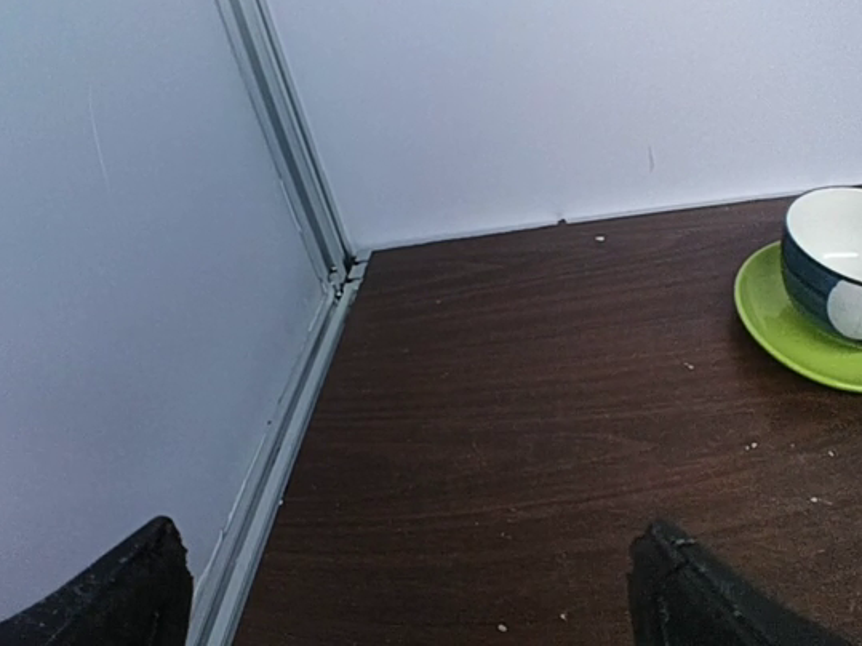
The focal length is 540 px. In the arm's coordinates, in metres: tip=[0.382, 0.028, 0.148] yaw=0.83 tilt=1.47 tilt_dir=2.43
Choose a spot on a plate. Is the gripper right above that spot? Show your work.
Plate: at (846, 366)
Where the gripper would land: below the image
Offset right in the image ~ 0.226 m
Offset up in the image ~ 0.124 m
Image right, in the arm's axes = (cos(yaw), sin(yaw)) = (cos(0.83), sin(0.83)) = (0.675, 0.738)
Image up, in the arm's axes = (-sin(yaw), cos(yaw)) = (-0.738, 0.675)
Move = offset right * image right + offset up * image up = 0.226 * (0.675, 0.738) + 0.124 * (-0.738, 0.675) = (0.061, 0.250) m
Goal = tip + move = (0.382, 0.028) + (0.061, 0.250) = (0.443, 0.278) m
Length of the move = sqrt(0.061**2 + 0.250**2) = 0.257 m
Lined up (within 0.02 m)? 0.257 >= 0.02, so no
